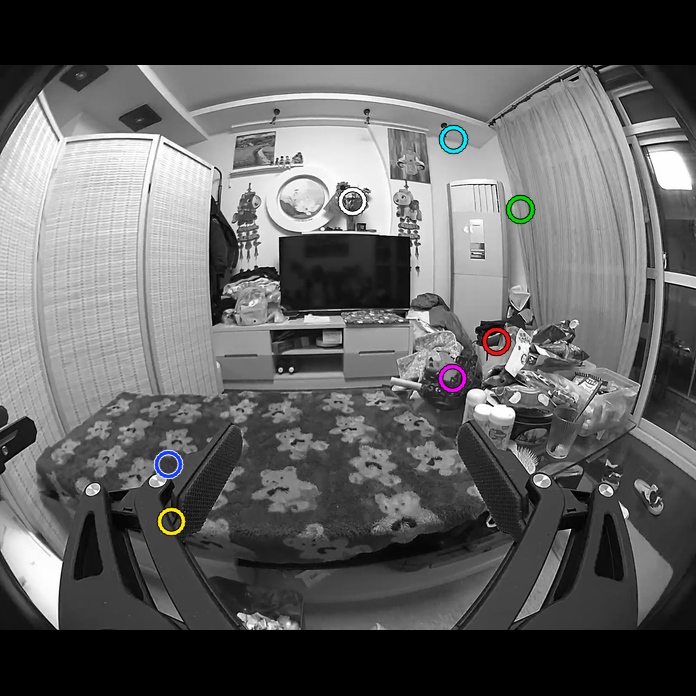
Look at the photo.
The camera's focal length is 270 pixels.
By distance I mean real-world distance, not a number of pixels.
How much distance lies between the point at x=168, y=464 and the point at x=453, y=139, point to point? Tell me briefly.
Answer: About 321.2 cm.
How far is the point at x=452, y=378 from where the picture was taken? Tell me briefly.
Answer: Roughly 70.4 cm from the viewpoint.
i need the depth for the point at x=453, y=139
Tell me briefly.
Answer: Around 195.1 cm.
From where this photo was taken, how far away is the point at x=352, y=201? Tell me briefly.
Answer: Close to 203.4 cm.
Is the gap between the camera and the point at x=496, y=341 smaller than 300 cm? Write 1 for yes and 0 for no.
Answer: 1
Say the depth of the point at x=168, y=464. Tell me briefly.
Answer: 44.1 cm from the camera.
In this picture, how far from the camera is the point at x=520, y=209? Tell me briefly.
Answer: 165.8 cm or so.
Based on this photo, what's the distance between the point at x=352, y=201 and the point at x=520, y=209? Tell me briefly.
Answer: Estimated: 144.9 cm.
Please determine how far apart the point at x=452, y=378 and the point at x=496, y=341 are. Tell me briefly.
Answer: roughly 124.1 cm
